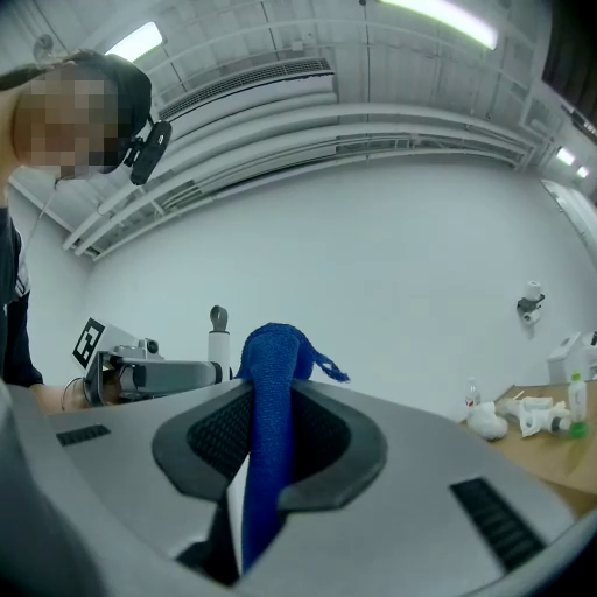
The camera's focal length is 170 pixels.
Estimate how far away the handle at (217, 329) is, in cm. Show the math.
Actual size ≈ 6.2 cm
Endpoints: (216, 305), (219, 365)
Apparent size = √((219 − 216)² + (365 − 305)²) = 60 px
Depth = focal length × actual size / apparent size = 170 × 6.2 / 60 = 17.6 cm
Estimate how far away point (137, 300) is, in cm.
125.4
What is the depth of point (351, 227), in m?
1.04
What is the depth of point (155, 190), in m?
1.20
